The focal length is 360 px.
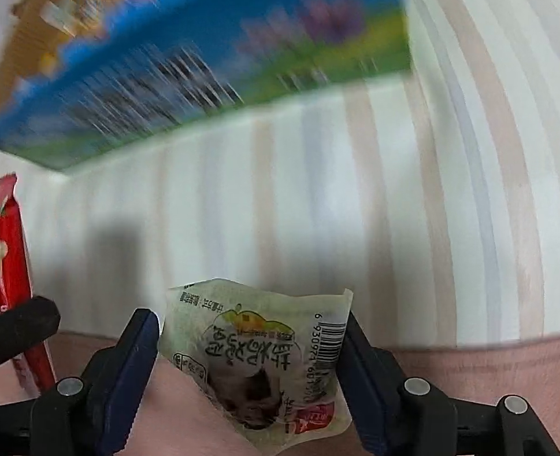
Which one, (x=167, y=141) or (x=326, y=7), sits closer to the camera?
(x=326, y=7)

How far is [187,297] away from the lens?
0.359 feet

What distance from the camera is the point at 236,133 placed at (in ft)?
0.787

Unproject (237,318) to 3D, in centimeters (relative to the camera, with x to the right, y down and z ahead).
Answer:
(-1.2, 2.7, 10.2)

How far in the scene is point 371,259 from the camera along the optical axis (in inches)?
7.72

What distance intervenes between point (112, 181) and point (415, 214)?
0.786ft

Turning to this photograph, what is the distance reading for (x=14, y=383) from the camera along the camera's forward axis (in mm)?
295

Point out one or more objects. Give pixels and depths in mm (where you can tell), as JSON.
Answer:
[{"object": "bed", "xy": [504, 120], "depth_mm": 167}, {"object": "small pale crumpled snack packet", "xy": [262, 363], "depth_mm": 101}, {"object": "red packet", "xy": [8, 247]}]

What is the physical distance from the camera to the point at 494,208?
0.167 meters

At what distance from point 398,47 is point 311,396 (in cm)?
16.7

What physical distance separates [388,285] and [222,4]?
6.46 inches

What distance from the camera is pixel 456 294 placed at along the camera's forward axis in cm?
17.2

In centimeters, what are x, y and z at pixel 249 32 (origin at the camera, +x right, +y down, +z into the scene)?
(-1.2, -9.2, 14.9)

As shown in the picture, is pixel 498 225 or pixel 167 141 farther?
pixel 167 141

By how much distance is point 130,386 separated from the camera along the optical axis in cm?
8.1

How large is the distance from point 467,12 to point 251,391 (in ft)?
0.816

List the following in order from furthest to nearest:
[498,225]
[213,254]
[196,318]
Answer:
1. [213,254]
2. [498,225]
3. [196,318]

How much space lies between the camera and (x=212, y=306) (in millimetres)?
105
